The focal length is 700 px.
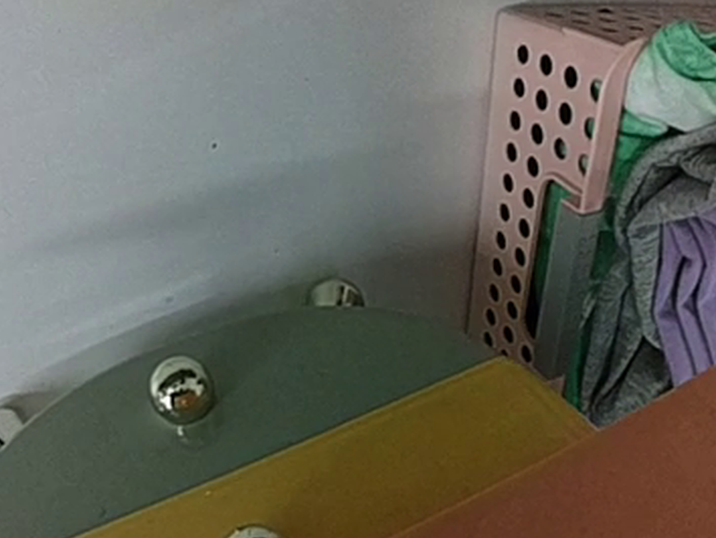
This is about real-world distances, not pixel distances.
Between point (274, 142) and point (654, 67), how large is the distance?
0.467 ft

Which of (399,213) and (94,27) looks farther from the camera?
(399,213)

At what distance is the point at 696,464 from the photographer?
0.124 m

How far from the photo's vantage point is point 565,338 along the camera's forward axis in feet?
0.908

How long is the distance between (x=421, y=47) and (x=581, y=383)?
0.525 ft

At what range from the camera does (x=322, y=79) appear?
0.262 m

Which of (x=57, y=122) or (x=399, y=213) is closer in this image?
(x=57, y=122)

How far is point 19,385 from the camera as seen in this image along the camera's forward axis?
264mm

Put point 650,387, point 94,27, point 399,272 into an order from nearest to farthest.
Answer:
point 94,27 < point 650,387 < point 399,272

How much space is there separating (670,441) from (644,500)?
0.62 inches

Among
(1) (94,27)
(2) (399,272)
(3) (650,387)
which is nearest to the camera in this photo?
(1) (94,27)

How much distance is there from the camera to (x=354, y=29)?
256 mm

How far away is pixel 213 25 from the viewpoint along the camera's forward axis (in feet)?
0.759

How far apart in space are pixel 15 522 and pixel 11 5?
173 millimetres

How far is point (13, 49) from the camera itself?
203 millimetres

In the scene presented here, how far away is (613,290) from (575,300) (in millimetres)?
17

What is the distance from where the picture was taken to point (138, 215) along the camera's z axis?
255 mm

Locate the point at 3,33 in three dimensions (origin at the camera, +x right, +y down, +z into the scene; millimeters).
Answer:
(-115, -78, 199)

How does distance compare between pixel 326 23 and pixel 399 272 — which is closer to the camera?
pixel 326 23

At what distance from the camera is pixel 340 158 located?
0.284 meters

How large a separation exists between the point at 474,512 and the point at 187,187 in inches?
7.00

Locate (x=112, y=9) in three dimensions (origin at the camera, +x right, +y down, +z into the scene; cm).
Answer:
(-8.2, -8.7, 21.3)

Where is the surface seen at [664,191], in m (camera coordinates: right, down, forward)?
(0.108, -0.029, 0.230)
